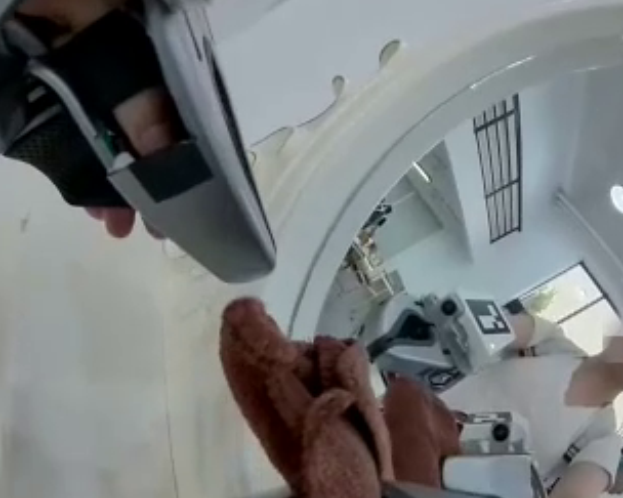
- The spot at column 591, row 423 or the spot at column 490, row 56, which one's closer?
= spot at column 490, row 56
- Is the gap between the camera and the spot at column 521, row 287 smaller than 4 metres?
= nope
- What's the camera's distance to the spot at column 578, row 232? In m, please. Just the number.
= 4.97
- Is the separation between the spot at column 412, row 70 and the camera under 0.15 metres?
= nope
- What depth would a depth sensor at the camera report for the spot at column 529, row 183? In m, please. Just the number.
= 4.73
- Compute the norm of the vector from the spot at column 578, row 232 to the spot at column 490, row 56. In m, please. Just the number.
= 7.02
